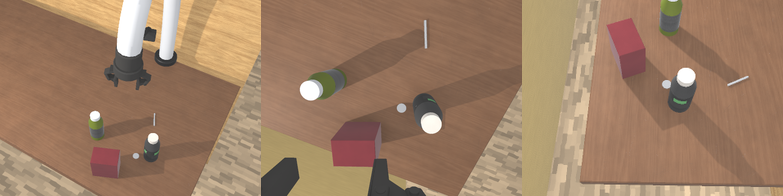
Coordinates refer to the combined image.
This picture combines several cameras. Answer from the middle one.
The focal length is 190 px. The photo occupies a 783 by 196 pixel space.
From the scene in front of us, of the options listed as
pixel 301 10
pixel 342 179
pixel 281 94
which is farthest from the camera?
pixel 342 179

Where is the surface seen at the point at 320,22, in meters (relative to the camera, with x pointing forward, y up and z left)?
(0.368, 0.146, 0.137)

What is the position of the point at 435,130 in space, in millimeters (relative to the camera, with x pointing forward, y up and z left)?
(287, -50, -66)

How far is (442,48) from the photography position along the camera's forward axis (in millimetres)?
365

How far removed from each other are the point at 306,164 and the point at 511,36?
2.813 ft

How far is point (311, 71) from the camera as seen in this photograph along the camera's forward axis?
1.287 feet

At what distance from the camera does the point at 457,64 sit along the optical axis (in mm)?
370

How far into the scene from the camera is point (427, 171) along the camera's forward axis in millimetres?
431

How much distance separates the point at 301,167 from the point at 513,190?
1.389m

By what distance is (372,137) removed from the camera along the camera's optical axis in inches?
13.29

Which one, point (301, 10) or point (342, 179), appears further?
point (342, 179)

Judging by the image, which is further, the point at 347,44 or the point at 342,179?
the point at 342,179

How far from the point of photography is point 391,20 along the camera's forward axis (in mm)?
358

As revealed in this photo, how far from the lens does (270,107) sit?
41.8 cm

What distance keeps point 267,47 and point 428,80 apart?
334 millimetres

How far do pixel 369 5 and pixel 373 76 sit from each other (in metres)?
0.133

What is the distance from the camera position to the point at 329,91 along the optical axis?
0.309m
